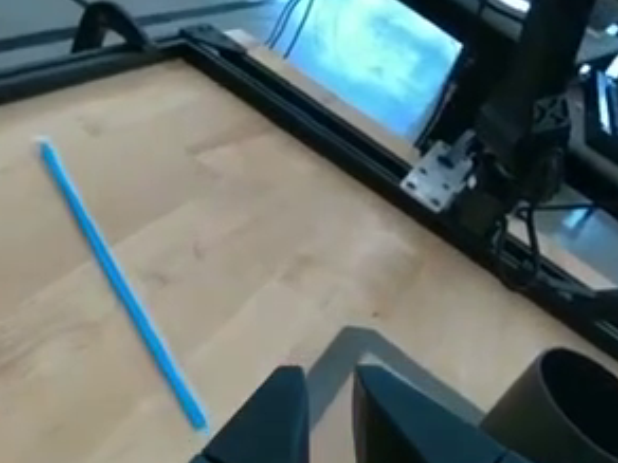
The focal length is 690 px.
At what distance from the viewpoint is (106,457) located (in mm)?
345

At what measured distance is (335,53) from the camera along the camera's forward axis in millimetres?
3457

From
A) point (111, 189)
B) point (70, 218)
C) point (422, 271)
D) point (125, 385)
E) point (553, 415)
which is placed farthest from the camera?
point (422, 271)

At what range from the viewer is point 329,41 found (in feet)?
11.647

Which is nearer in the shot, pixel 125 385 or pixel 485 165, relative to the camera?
pixel 125 385

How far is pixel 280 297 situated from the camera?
1.706 ft

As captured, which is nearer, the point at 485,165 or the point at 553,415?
the point at 553,415

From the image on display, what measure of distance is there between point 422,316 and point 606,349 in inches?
9.17

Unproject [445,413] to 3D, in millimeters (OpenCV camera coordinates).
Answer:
(17, 23, 87)

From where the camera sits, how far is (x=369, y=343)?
52.8 centimetres

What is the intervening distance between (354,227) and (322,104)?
0.664 feet

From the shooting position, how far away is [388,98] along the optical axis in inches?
129.74

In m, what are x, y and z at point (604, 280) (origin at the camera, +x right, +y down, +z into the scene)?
(0.334, 0.056, 0.800)

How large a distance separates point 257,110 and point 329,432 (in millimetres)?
417

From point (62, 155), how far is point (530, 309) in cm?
46.8

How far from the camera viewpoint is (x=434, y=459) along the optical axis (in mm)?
73

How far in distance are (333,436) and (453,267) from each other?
0.990 ft

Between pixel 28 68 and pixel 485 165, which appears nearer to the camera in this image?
pixel 28 68

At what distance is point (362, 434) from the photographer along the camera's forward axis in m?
0.097

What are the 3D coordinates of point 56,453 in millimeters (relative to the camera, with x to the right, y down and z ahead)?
(-128, 113, 333)

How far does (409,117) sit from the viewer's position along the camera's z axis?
3225 millimetres

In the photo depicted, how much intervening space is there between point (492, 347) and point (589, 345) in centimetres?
14.7

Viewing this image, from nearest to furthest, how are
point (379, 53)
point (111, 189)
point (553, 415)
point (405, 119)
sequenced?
point (553, 415) → point (111, 189) → point (405, 119) → point (379, 53)
